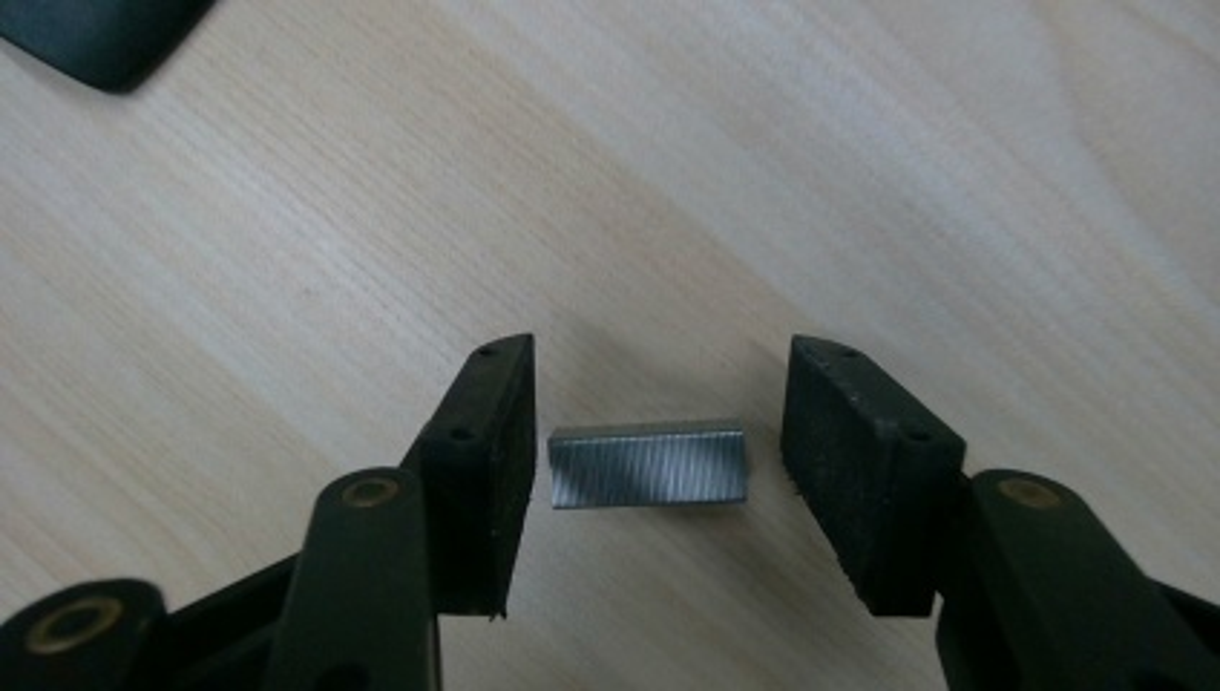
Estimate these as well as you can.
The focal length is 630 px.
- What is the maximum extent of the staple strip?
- 33 millimetres
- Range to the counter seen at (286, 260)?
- 122 millimetres
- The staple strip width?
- 14 millimetres
